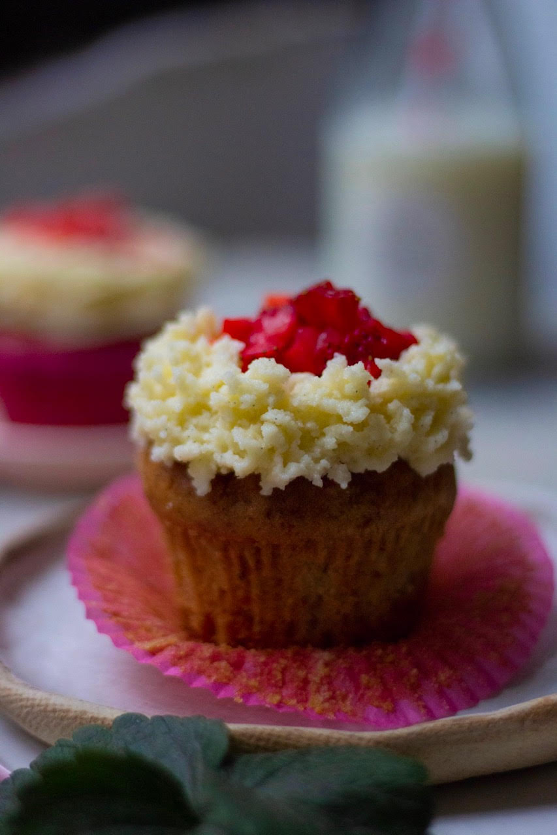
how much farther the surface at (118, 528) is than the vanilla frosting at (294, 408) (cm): 6
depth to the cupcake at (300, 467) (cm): 32
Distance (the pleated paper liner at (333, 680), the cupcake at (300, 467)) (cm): 4
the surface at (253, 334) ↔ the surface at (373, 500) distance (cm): 5
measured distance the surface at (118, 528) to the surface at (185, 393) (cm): 6
